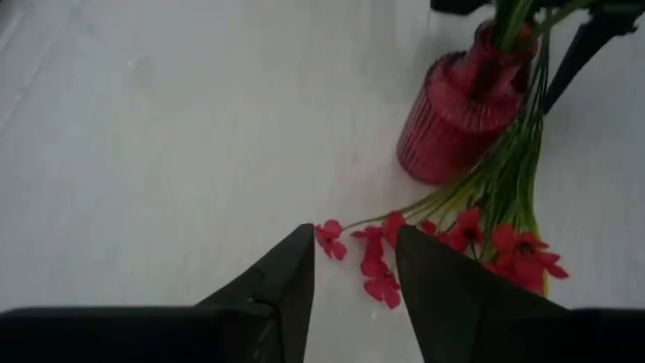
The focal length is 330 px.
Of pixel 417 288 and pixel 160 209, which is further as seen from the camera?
pixel 160 209

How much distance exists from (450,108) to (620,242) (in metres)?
0.188

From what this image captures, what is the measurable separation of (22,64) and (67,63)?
4.2 cm

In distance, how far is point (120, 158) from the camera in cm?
28.2

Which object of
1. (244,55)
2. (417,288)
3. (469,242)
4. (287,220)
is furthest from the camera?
(244,55)

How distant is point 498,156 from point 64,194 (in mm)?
346

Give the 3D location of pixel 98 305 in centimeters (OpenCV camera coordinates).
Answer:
(-16.2, 9.0, 24.1)

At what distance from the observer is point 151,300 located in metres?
0.241

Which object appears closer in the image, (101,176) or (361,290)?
(361,290)

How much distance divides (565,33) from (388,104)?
197 mm

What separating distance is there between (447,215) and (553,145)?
12.0 centimetres

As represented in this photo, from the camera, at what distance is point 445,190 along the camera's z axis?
256 millimetres

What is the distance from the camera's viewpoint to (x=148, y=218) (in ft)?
0.863

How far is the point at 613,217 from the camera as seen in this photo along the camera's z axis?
0.257 m

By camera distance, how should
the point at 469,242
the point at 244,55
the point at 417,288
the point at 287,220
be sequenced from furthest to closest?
the point at 244,55, the point at 287,220, the point at 469,242, the point at 417,288

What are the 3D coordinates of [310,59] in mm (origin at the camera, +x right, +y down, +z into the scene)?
(-11, -115, 315)

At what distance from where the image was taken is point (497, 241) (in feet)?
0.665

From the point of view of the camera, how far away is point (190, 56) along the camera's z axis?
31.8 cm

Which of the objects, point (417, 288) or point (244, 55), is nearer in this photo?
point (417, 288)

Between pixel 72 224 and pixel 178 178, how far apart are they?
0.087 metres

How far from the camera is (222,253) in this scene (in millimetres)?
252

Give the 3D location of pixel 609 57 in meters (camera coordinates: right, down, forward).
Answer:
(0.273, -0.118, 0.311)

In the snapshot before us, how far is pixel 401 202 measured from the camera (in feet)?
0.865
